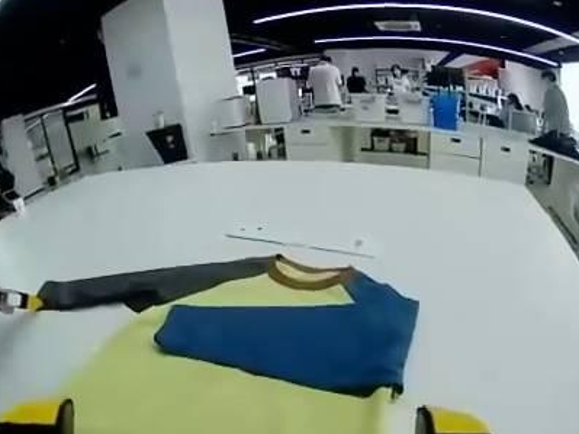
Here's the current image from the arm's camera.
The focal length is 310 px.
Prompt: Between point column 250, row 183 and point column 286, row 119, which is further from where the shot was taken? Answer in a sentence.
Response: It would be point column 286, row 119.

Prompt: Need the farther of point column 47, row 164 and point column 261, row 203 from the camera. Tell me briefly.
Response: Probably point column 47, row 164.

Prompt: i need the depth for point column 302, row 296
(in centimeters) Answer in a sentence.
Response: It's roughly 40.0 cm from the lens.

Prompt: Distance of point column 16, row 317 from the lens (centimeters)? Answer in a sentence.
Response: It's about 37.6 cm away.

